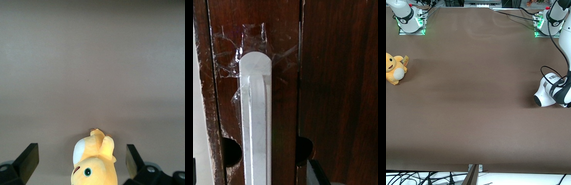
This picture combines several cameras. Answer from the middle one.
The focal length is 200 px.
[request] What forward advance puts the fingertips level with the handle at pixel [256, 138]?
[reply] 1.0 cm
